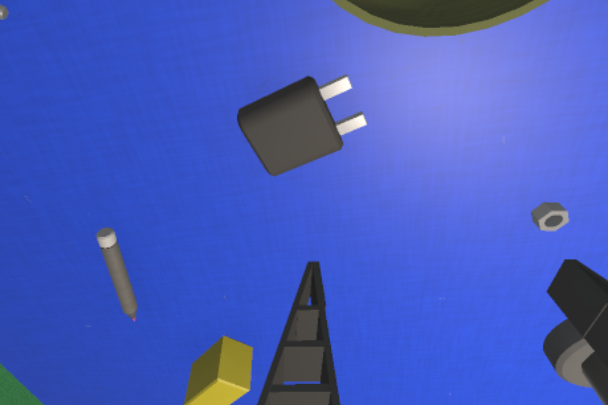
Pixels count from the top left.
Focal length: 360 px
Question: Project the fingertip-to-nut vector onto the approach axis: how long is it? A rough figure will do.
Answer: Approx. 9 cm.

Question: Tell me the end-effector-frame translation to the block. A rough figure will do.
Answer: 10 cm left, 19 cm down and 7 cm forward.

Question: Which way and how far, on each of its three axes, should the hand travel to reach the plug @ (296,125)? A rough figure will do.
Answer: 5 cm left, 2 cm up and 7 cm forward.

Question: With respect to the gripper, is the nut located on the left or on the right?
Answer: Right.

